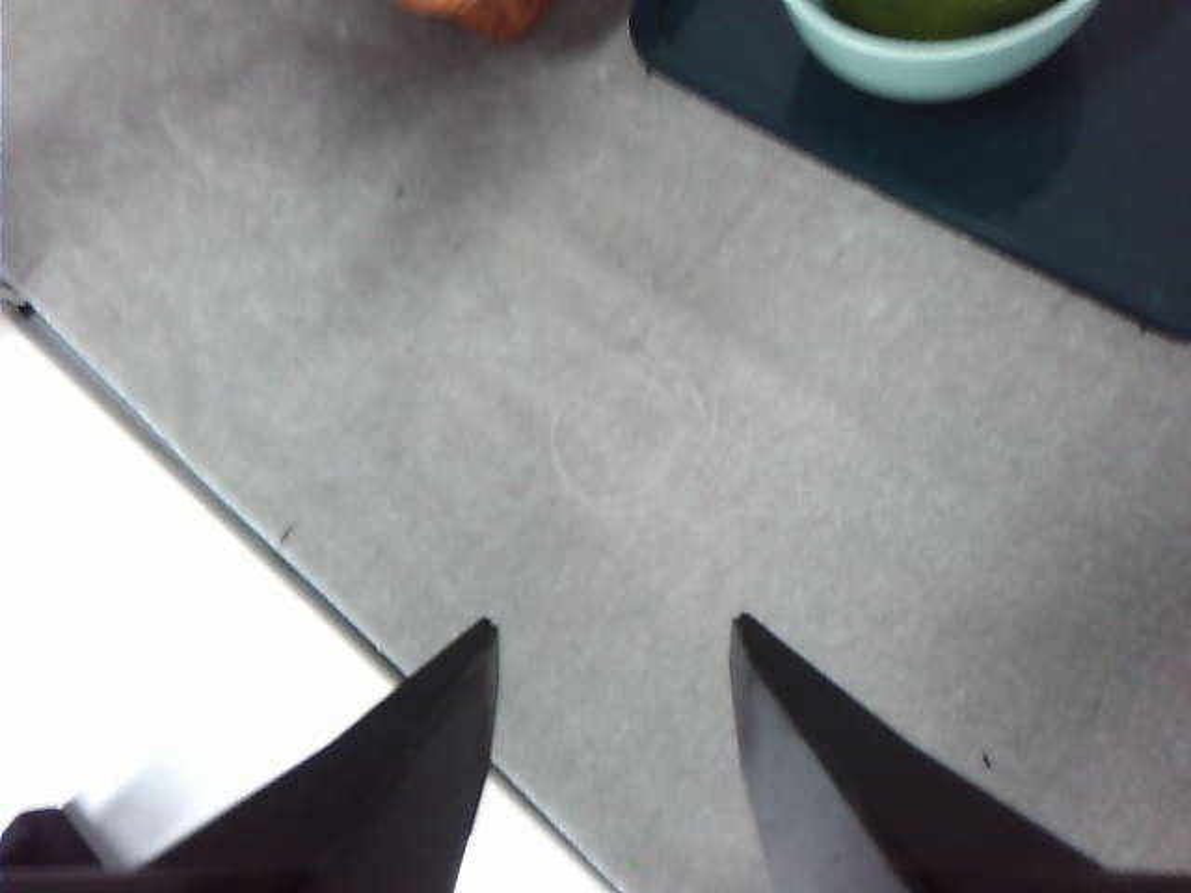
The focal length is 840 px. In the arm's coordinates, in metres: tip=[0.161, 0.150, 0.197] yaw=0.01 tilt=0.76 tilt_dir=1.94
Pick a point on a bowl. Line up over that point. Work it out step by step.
Bowl: pixel (886, 66)
Where the gripper would land: (777, 697)
Offset right in the picture ~ 0.055 m
Offset up in the picture ~ 0.197 m
Picture right, in the arm's axes = (cos(yaw), sin(yaw)) = (cos(0.01), sin(0.01)) = (1.000, 0.010)
Picture up, in the arm's axes = (-sin(yaw), cos(yaw)) = (-0.010, 1.000)
Move = offset right * picture right + offset up * picture up = 0.055 * (1.000, 0.010) + 0.197 * (-0.010, 1.000) = (0.053, 0.198) m
New position = tip + move = (0.161, 0.150) + (0.053, 0.198) = (0.214, 0.348) m
Distance to move = sqrt(0.053**2 + 0.198**2) = 0.205 m
Lined up before moving (within 0.02 m)? 0.205 >= 0.02, so no
